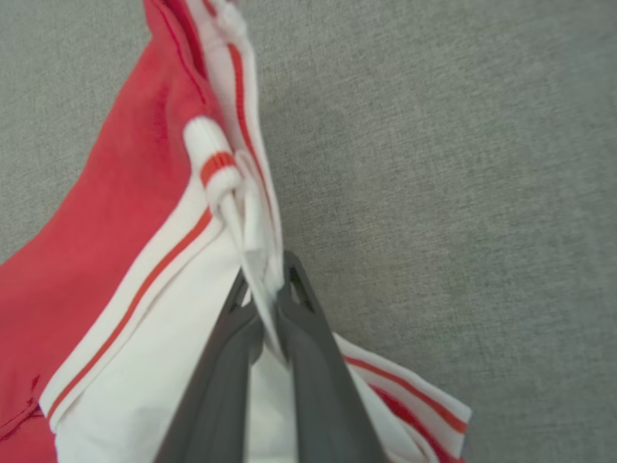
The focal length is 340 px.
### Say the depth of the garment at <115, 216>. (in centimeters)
14.4 centimeters

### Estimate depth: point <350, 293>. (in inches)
5.3 inches

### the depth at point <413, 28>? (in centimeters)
13.4 centimeters

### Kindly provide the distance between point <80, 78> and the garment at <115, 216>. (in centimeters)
8.6 centimeters

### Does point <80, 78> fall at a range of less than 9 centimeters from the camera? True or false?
false

